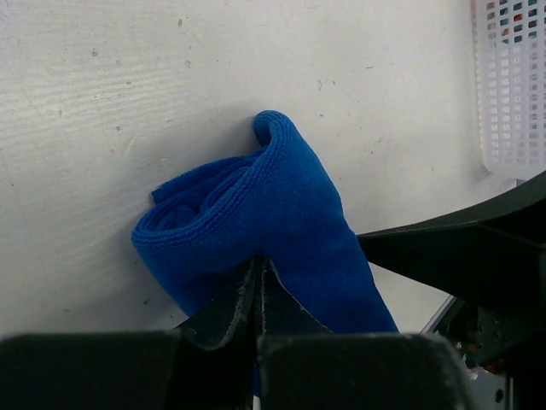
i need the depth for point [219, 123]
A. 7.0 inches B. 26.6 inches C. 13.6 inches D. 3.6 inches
A. 7.0 inches
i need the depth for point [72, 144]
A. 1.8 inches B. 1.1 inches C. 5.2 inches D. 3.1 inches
C. 5.2 inches
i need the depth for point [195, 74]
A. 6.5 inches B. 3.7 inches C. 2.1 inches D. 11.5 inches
A. 6.5 inches
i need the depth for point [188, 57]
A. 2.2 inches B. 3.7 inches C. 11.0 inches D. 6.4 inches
D. 6.4 inches
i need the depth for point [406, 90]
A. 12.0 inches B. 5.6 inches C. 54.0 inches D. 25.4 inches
A. 12.0 inches
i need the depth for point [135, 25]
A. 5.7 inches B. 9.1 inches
A. 5.7 inches
